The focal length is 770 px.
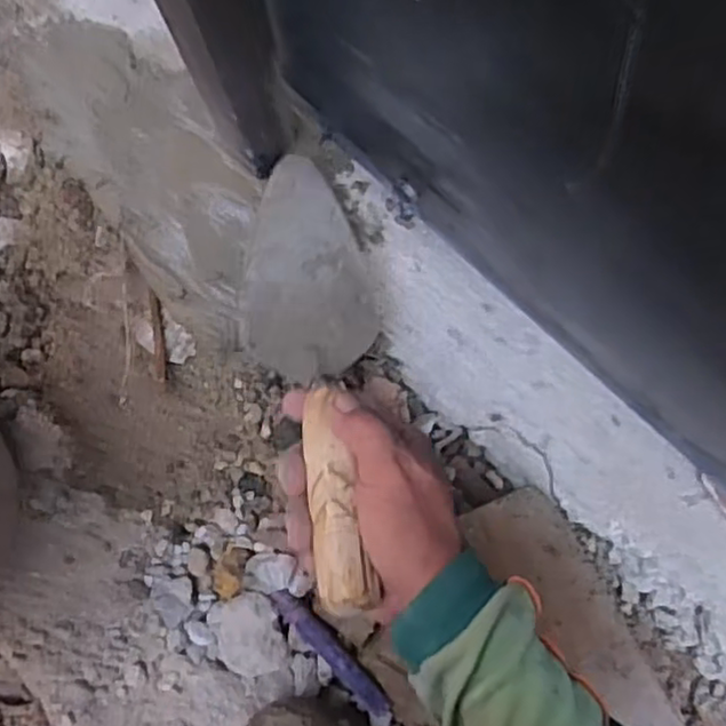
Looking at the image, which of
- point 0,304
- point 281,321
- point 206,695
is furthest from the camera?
point 0,304

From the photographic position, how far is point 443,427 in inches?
22.45

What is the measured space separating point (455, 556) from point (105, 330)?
0.35 metres

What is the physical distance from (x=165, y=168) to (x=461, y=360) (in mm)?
261

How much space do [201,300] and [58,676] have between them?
0.29m

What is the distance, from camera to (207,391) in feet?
1.95

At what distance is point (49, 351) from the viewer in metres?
0.61

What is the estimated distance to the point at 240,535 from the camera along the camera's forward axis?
1.890 feet

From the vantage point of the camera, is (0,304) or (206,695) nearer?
(206,695)

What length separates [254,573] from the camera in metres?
0.55

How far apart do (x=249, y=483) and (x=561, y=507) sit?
22.8cm

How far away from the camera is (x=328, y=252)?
521mm

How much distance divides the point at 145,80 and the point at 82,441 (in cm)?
28.0

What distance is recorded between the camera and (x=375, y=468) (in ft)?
1.31

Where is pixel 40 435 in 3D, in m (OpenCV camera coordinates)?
(-0.238, 0.053, 0.559)

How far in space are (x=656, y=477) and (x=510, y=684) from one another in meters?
0.25

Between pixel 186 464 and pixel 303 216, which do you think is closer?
pixel 303 216

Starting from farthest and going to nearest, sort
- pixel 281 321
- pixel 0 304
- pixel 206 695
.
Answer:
1. pixel 0 304
2. pixel 206 695
3. pixel 281 321

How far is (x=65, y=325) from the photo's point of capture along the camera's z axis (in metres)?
0.60

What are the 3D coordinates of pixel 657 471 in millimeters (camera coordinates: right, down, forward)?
(207, 77, 555)

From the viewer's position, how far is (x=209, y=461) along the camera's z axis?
58.8 cm

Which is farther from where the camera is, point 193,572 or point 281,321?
point 193,572

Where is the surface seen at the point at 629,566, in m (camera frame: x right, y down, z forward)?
(0.189, 0.145, 0.558)
